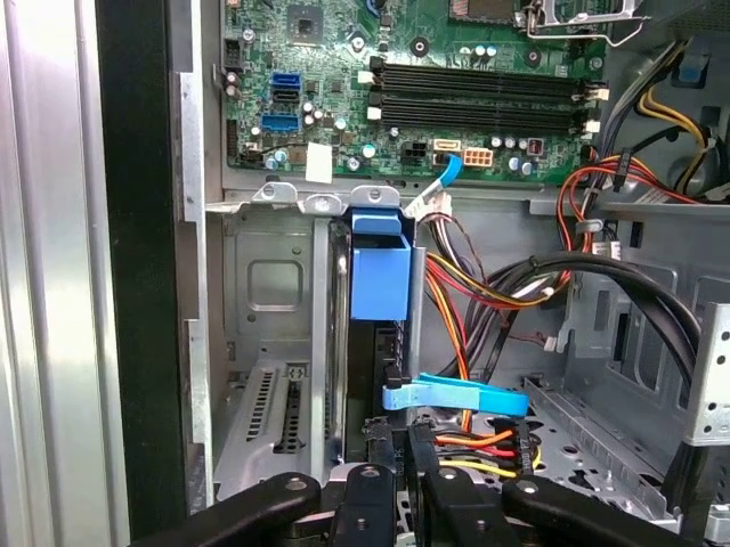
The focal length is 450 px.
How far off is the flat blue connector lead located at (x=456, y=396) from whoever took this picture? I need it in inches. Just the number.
6.5
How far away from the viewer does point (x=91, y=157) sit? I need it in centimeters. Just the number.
29.2
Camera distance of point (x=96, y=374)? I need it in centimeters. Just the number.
31.7
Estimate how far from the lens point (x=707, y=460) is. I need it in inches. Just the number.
8.3
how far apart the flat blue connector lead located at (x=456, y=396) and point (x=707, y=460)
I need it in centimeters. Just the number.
14.2
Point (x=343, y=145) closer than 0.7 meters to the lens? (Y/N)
Y
